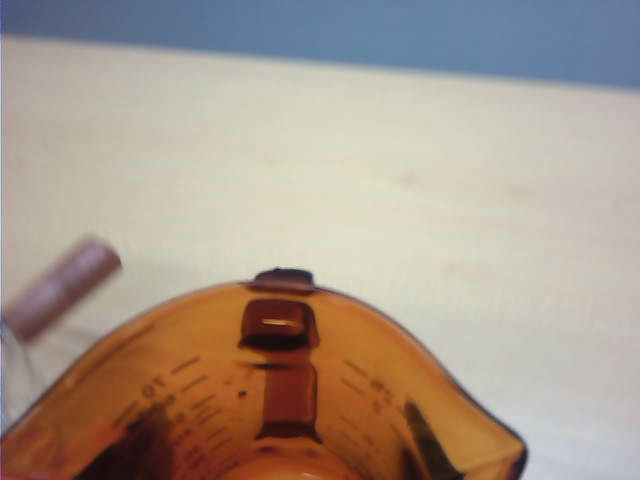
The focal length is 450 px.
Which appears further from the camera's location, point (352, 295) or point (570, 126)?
point (570, 126)

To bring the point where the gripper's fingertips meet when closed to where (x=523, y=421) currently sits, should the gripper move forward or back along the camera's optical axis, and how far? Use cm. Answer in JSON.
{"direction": "forward", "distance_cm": 7.5}

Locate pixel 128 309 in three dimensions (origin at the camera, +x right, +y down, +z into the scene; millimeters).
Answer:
(-90, 33, 209)

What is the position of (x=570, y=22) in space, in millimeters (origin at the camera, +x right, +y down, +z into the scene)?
(213, -188, 397)

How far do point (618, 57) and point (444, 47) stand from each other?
153 millimetres

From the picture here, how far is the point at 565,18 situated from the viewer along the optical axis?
0.396 meters

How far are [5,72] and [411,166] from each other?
1.298 feet

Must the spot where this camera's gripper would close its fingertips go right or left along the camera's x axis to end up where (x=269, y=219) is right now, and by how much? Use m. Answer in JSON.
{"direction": "left", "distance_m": 0.024}

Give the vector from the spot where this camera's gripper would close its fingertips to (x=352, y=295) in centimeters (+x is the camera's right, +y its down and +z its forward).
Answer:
(2.2, -1.0, 12.2)

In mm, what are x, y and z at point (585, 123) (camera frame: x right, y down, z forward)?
(208, -92, 366)

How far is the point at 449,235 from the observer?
0.255 metres

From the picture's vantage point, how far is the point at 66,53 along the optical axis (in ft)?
1.547

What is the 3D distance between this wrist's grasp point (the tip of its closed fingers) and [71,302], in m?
0.108

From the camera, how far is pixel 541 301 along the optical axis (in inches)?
8.57

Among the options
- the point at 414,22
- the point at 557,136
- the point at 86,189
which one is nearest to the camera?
the point at 86,189

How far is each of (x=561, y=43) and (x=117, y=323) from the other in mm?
424

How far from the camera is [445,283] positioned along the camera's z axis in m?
0.226

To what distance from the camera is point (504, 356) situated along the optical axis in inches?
7.61

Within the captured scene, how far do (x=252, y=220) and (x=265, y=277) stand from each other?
4.8 centimetres

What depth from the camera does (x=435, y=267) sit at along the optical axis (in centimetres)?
23.5

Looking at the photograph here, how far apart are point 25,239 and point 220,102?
7.70 inches

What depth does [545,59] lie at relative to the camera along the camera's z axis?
1.377 ft

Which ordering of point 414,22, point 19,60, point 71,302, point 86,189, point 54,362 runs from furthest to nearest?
point 19,60, point 414,22, point 86,189, point 54,362, point 71,302

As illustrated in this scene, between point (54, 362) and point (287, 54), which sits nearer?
point (54, 362)

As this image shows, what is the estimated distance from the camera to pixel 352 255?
0.241 m

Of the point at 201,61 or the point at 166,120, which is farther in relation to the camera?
the point at 201,61

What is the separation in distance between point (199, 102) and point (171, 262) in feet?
0.655
